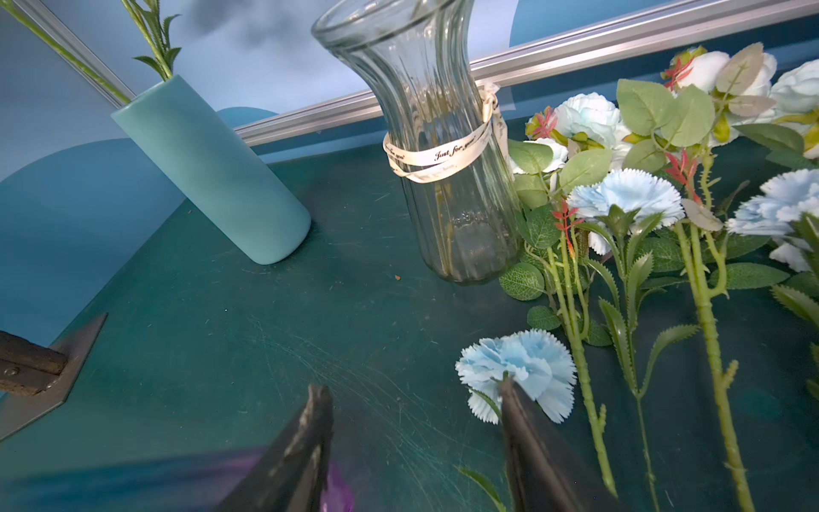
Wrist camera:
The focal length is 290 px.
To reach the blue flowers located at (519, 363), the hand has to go right.
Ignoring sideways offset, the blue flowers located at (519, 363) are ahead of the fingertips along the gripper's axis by 6.6 centimetres.
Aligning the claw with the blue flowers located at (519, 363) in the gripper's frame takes 6.7 centimetres right and 5.4 centimetres down.
